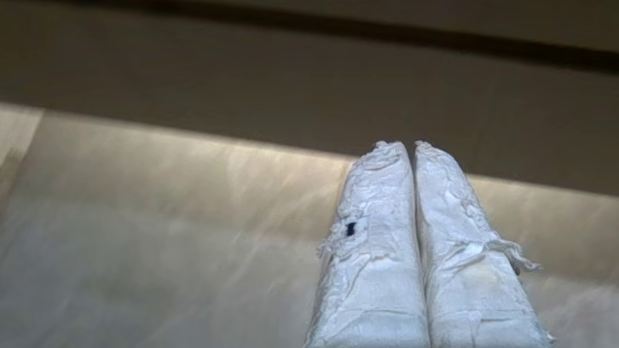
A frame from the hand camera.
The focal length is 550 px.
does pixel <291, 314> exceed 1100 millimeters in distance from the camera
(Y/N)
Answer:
N
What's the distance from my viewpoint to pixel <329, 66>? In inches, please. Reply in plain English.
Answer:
The estimated depth of pixel <329, 66> from the camera is 20.9 inches.
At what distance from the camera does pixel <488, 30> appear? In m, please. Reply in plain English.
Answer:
Pixel <488, 30> appears at a camera distance of 0.432 meters.
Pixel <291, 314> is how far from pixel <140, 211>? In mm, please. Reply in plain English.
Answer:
From pixel <140, 211> to pixel <291, 314> it is 317 millimeters.
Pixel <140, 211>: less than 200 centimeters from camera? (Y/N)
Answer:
Y
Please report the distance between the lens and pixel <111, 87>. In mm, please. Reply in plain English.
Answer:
The camera is separated from pixel <111, 87> by 686 millimeters.
